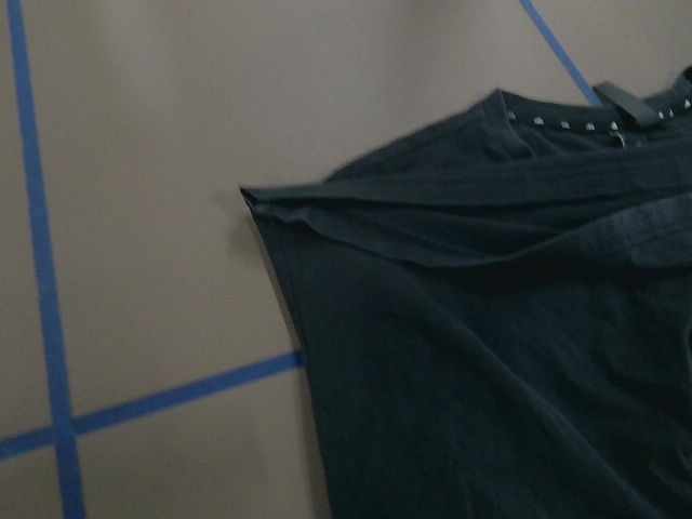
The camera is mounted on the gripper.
Q1. camera to pixel [10, 319] distance pls
[centimetres] Answer in JSON.
A1. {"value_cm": 26.8}

Q2. If I'm looking through this camera, how far away is pixel [492, 75] in centimetres? Answer in JSON.
A2. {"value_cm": 39.0}

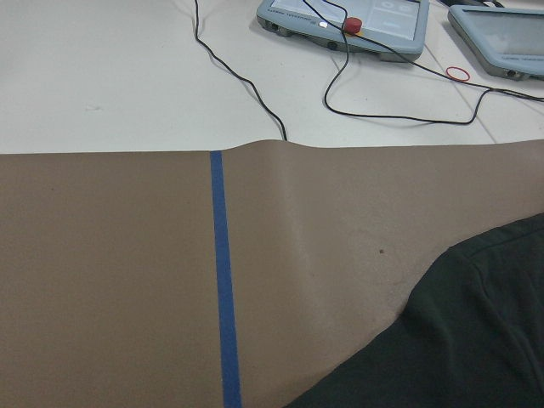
Q3. camera to pixel [367, 36] distance pls
[centimetres] Answer in JSON.
A3. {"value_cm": 67.0}

Q4. If I'm looking through this camera, how far away is pixel [358, 206] in centimetres? Answer in JSON.
A4. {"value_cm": 33.1}

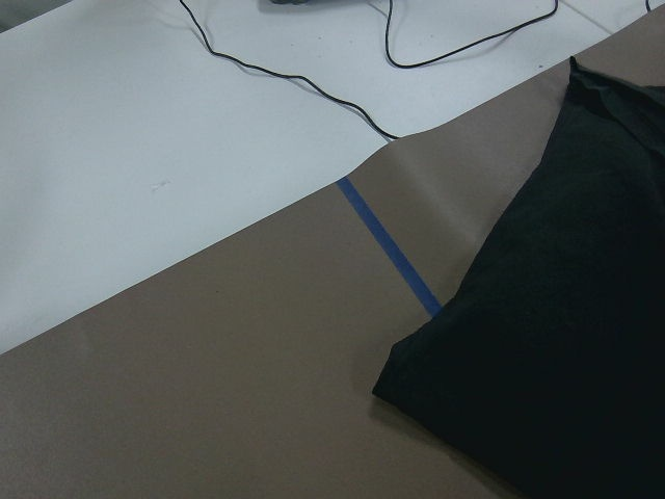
Q5. camera to pixel [83, 362] distance pls
[centimetres] Answer in JSON.
A5. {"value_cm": 35.5}

Q6. If I'm looking through this camera, how far away is pixel [471, 418] in centimetres? Answer in JSON.
A6. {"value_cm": 28.6}

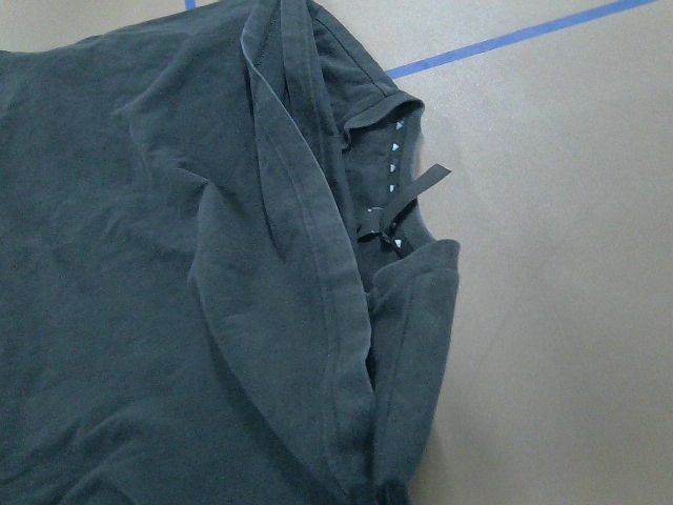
Q7. camera to pixel [453, 98] distance pls
[centimetres] Answer in JSON.
A7. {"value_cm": 37.1}

Q8. If I'm looking through this camera, how far away is pixel [604, 125] in centimetres? Answer in JSON.
A8. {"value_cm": 34.1}

